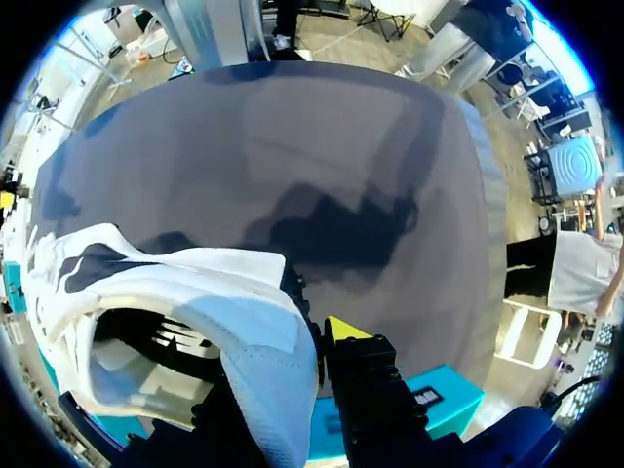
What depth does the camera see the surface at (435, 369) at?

About 0.312 metres

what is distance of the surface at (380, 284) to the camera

About 0.304 metres

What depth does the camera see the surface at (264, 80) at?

About 0.293 metres

